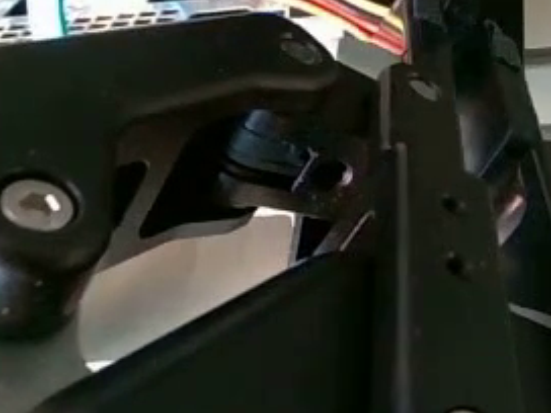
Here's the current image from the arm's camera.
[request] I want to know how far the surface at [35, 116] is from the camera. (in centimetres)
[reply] 8.7
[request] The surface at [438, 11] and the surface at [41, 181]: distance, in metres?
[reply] 0.097
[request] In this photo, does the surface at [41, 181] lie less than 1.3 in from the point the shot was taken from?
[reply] Nope
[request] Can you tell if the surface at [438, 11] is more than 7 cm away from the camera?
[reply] Yep
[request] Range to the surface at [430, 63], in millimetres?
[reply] 134
